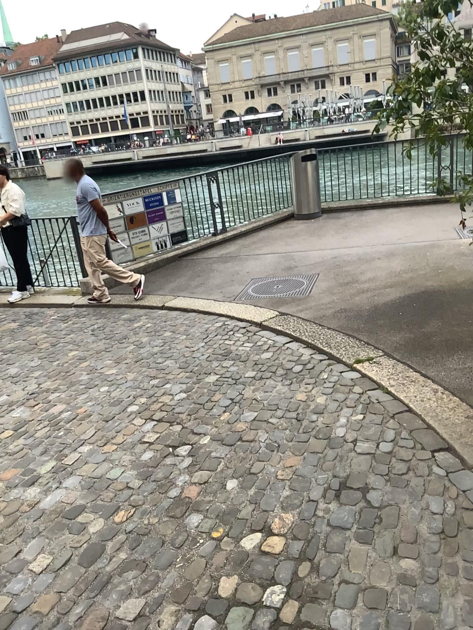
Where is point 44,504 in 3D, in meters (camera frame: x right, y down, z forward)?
(-0.95, 0.98, 2.62)

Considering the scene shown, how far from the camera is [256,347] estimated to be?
14.8ft

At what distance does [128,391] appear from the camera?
12.6 feet

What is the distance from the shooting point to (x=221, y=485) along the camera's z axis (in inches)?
102

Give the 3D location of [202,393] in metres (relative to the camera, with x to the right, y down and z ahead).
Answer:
(-0.23, 0.60, 3.68)

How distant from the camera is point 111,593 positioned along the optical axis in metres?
2.02

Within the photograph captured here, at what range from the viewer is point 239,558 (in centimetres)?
211

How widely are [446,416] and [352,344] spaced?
4.20 ft

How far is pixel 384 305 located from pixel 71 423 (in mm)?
2875

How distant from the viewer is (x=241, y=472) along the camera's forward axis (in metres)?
2.69

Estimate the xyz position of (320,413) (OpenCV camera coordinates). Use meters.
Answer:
(0.52, 0.64, 3.19)

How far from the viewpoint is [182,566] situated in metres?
2.11

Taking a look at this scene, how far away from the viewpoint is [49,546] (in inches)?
91.3

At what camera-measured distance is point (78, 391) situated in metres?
3.96

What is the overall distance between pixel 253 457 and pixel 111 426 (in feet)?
3.44

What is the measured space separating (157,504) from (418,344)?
2344mm
